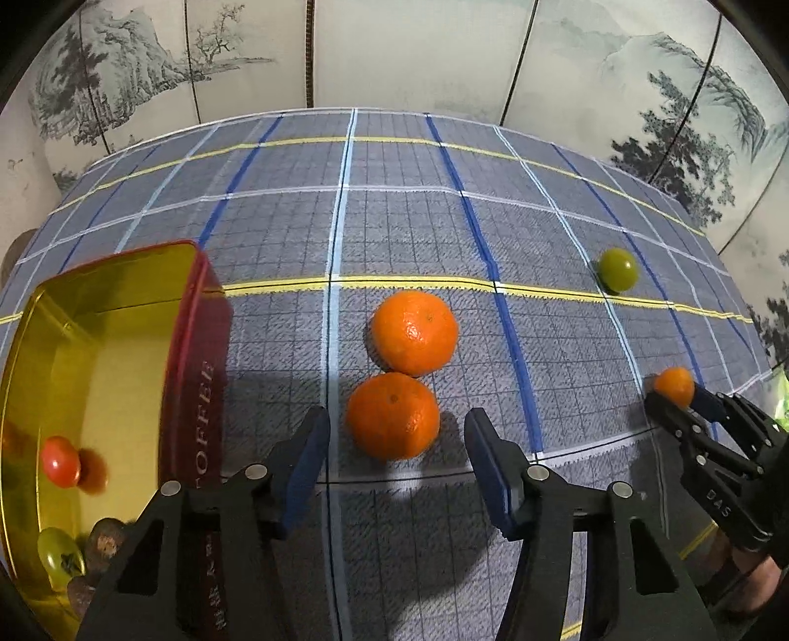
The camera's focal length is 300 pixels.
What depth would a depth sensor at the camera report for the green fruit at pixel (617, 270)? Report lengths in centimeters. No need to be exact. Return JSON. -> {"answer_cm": 19}
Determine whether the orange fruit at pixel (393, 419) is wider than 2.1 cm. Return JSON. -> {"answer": true}
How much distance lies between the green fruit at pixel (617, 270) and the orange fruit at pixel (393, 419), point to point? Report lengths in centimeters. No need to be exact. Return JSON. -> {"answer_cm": 21}
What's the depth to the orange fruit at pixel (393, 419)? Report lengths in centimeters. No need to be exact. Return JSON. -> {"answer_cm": 11}
